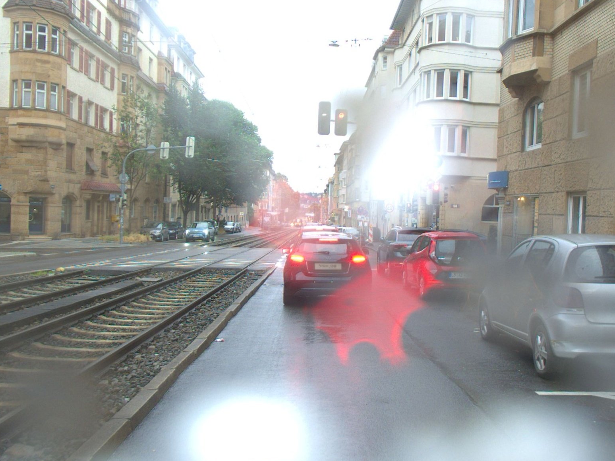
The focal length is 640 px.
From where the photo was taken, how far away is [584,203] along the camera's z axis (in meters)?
16.7

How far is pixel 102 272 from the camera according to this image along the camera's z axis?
1930cm

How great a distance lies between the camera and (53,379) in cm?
688

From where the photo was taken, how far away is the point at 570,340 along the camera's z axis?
252 inches

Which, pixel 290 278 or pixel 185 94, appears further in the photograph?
pixel 185 94

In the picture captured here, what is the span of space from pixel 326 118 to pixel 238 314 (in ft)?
54.5

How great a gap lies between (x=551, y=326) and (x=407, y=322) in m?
4.05

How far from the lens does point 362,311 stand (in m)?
12.1

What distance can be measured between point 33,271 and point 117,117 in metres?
37.0

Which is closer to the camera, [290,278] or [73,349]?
[73,349]

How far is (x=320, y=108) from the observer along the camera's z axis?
2669cm

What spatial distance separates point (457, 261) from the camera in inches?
549

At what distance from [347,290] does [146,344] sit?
15.9ft

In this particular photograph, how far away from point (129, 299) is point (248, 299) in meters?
2.38

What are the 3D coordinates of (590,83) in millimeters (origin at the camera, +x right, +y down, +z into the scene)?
(7396, -3672, 16521)

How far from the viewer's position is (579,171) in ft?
54.5

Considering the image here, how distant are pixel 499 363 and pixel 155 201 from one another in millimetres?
62722

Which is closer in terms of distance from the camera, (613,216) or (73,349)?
(73,349)

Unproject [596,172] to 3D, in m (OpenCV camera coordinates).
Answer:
(7.15, -1.36, 15.61)

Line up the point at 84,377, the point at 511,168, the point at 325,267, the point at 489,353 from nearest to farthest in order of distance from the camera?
the point at 84,377 → the point at 489,353 → the point at 325,267 → the point at 511,168

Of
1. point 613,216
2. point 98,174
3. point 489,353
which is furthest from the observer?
point 98,174

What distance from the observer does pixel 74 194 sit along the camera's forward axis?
43551 millimetres

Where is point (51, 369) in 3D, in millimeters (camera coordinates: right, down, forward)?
(-2882, 1493, 7345)
